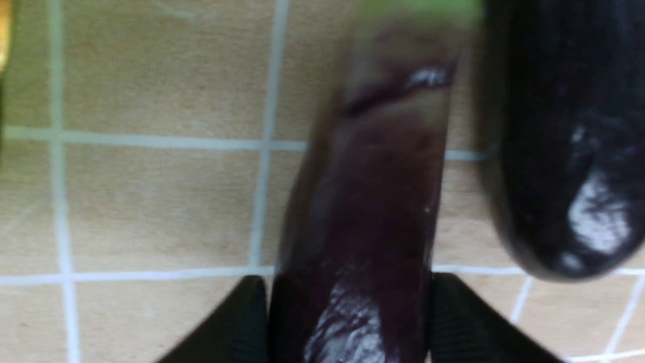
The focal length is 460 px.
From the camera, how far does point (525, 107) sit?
0.360 feet

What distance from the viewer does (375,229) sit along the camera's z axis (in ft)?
0.333

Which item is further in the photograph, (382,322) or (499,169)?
(499,169)

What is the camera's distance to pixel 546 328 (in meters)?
0.171

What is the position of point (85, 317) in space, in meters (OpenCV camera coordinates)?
(-0.065, 0.034, 0.122)

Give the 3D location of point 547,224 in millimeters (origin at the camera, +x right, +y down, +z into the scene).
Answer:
(54, 9, 114)

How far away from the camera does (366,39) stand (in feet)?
0.350

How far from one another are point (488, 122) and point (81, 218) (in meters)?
0.110

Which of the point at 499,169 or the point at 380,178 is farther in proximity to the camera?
the point at 499,169

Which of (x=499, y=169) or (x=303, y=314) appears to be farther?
(x=499, y=169)

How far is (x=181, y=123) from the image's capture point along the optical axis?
0.109 m

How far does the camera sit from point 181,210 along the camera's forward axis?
0.384 ft

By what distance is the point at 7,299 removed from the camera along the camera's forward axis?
114 mm

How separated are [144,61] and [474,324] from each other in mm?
89

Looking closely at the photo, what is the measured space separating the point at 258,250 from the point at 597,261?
88 mm

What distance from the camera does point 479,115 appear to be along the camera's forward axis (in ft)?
0.425

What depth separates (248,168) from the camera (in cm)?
11.8

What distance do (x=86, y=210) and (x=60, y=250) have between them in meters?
0.013

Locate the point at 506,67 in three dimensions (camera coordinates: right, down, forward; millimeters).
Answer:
(43, -30, 112)

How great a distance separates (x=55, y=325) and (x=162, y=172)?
51 mm

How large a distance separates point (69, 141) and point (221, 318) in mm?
54
